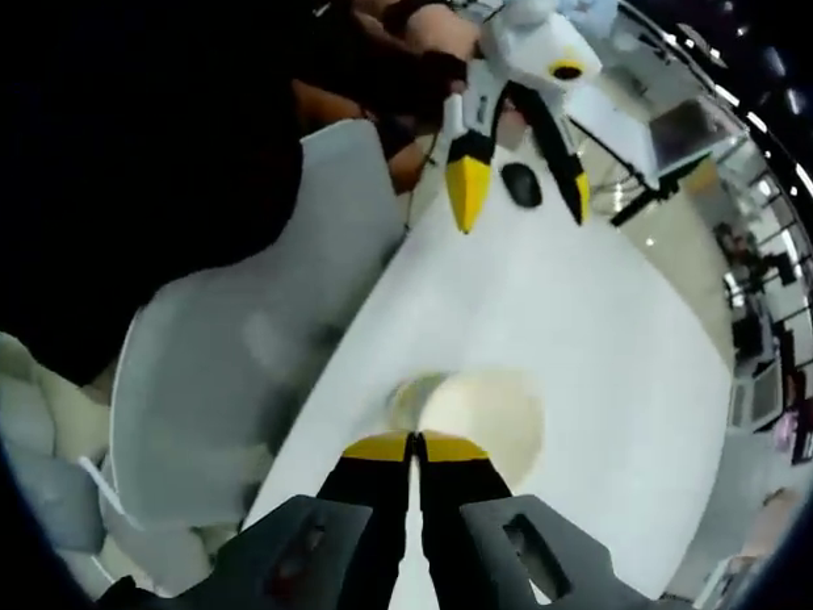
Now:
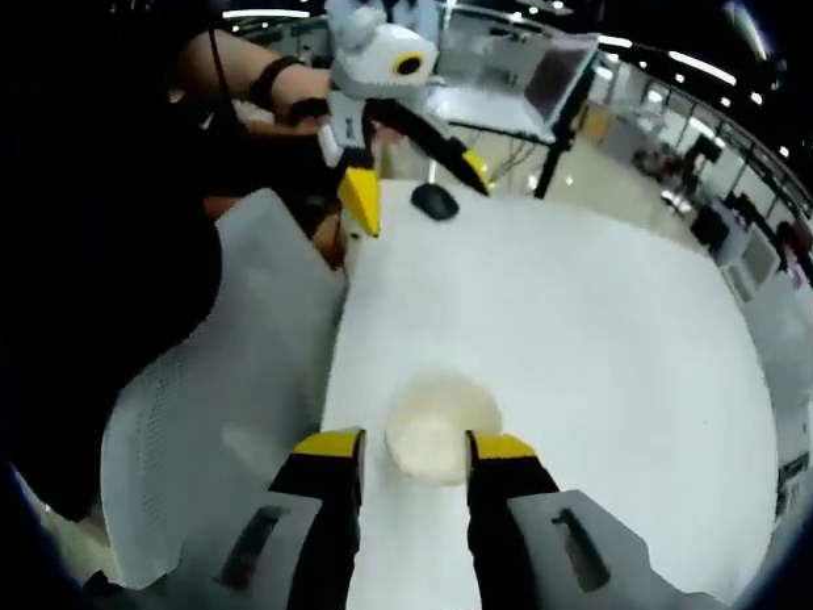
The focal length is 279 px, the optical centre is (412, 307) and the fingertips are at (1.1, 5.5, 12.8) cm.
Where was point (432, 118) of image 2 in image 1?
[562, 125]
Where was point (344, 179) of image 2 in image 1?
[458, 165]
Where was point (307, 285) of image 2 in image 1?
[371, 223]
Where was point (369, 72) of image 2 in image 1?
[524, 60]
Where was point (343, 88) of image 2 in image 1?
[488, 59]
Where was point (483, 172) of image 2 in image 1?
[586, 201]
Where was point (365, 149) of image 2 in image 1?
[490, 137]
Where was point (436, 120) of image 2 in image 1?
[565, 126]
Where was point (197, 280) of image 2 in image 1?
[269, 209]
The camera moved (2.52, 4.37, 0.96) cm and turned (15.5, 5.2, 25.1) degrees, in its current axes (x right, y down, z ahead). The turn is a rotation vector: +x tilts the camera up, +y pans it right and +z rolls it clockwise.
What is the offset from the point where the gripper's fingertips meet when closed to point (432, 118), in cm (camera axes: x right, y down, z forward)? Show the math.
In image 1: (562, 125)
Lens distortion: too large to triangulate
Depth ≈ 22.3 cm
Right of the camera ≈ 2.0 cm
Down from the camera ≈ -18.1 cm
Offset = (right, down, depth) - fingertips = (2.0, -18.1, 22.3) - (1.1, 5.5, 12.8) = (0.9, -23.6, 9.5) cm
Would closing now pinch that exact spot? no
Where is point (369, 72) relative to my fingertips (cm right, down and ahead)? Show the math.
In image 1: (524, 60)
Lens distortion: large, but it mostly cancels out here
Without the rotation = (524, 60) rotated by (-15.5, -5.2, -25.1) degrees = (401, 158)
Disparity in y = 158 - 72 = 86 px
Pixels from centre = 158 - 307 = -149 px
Depth = (focal length · move down - pixels from centre · move ahead) / disparity = (279 · 4.37 - (-149) · 0.96) / 86 = (1219.23 - (-143.04)) / 86 = 1362.27 / 86 = 15.8 cm
Right of the camera ≈ -3.3 cm
Down from the camera ≈ -18.3 cm
Offset = (right, down, depth) - fingertips = (-3.3, -18.3, 15.8) - (1.1, 5.5, 12.8) = (-4.4, -23.8, 3.0) cm
Would closing now pinch that exact spot? no
